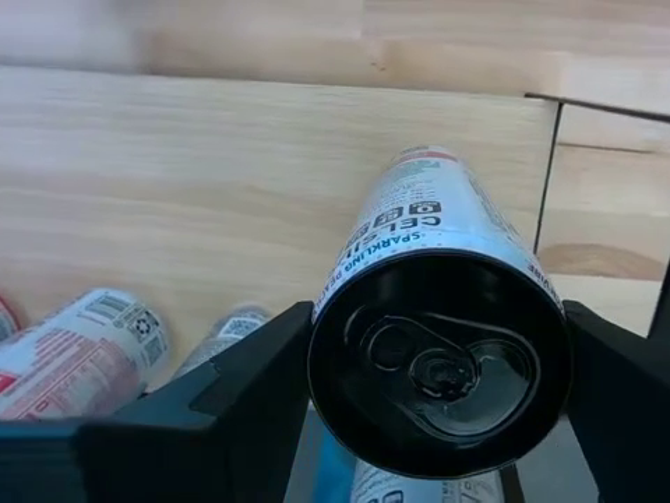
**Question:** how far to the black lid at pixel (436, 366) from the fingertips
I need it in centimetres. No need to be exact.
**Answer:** The black lid at pixel (436, 366) is 2 centimetres away.

